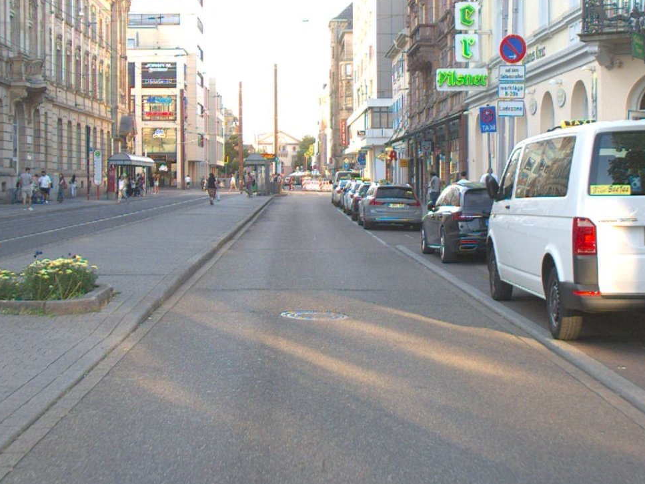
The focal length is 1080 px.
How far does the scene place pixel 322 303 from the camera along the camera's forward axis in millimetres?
12871

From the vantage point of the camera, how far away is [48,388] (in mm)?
7721

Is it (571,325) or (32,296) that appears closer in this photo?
(571,325)

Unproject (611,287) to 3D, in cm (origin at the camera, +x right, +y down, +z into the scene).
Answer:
(245, 36, 916)

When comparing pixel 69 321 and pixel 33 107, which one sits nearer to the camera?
pixel 69 321

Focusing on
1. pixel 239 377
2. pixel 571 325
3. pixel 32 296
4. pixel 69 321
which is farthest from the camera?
pixel 32 296

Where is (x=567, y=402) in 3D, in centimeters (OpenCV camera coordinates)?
(164, 102, 727)

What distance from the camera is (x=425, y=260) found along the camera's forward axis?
64.6 feet

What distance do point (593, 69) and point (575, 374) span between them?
19561 mm

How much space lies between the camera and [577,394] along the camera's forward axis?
756cm

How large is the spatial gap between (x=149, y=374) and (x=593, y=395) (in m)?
3.24

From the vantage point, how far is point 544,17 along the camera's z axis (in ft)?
104

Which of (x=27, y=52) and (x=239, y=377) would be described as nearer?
(x=239, y=377)

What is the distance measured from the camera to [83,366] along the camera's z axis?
8.59 m

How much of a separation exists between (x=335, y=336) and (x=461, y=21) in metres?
31.4

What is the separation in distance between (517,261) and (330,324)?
2618mm

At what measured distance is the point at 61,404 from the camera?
23.8ft

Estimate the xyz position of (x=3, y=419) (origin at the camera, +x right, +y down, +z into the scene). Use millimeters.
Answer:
(-1951, 1029, 6656)

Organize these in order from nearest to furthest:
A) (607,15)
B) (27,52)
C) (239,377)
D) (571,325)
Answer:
(239,377) < (571,325) < (607,15) < (27,52)

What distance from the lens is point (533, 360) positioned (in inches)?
354

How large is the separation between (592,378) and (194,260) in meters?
10.1

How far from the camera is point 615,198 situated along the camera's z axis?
9.42 metres

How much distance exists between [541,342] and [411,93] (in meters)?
58.0
